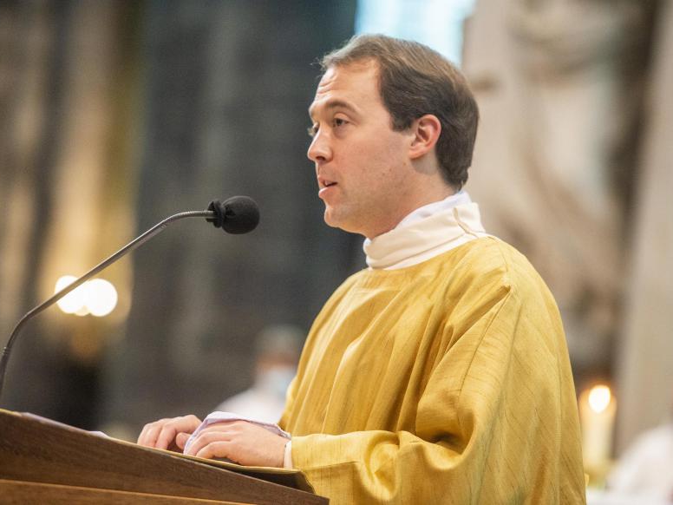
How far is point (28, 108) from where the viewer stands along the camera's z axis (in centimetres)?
2537

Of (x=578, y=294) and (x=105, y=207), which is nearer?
(x=578, y=294)

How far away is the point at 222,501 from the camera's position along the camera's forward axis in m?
3.75

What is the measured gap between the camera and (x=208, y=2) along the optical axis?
23616 mm

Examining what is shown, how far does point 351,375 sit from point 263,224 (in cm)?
1792

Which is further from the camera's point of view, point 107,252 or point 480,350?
point 107,252

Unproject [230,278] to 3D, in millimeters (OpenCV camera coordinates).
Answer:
(-1187, 286, 22712)

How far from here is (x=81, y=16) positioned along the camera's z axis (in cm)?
2560

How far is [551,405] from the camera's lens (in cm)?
456

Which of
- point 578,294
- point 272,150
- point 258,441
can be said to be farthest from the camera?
point 272,150

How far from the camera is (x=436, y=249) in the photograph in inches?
205

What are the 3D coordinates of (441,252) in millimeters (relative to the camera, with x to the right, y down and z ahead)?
(268, -1, 5178)

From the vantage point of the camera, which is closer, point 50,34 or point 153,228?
point 153,228

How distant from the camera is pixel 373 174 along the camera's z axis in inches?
205

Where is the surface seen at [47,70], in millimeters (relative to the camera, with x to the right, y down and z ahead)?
(-3661, -2300, 25711)

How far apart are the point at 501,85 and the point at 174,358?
8926 millimetres

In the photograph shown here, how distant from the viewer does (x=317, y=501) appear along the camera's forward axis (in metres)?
4.02

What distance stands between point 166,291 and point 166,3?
360cm

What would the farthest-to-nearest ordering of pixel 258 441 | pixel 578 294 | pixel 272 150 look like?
pixel 272 150 > pixel 578 294 > pixel 258 441

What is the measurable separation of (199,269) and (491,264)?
17.9 meters

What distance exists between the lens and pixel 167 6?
78.6ft

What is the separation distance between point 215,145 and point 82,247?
2496mm

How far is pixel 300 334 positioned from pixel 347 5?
412 cm
